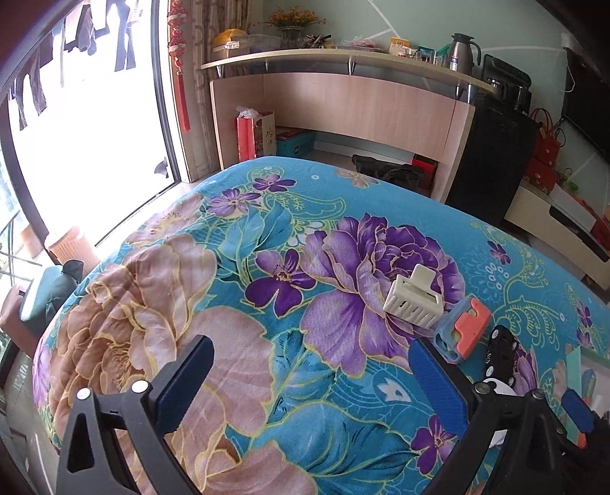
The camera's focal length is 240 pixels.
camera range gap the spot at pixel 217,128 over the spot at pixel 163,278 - 86.0 cm
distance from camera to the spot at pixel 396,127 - 108.3 cm
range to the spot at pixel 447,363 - 8.0 cm
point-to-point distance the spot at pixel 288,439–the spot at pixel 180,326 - 13.1 cm
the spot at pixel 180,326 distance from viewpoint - 18.2 cm
